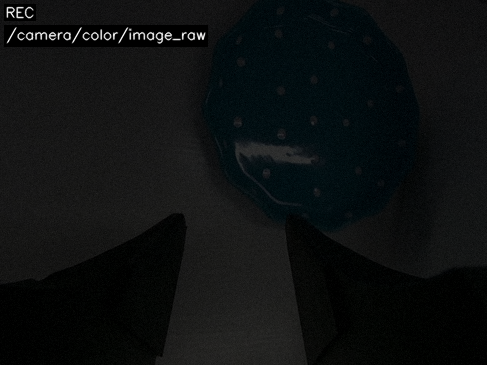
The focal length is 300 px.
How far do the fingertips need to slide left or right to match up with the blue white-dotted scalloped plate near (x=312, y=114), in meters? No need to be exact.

From here, 0.06 meters right.

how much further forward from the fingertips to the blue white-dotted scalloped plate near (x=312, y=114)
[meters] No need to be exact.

Still 0.13 meters.

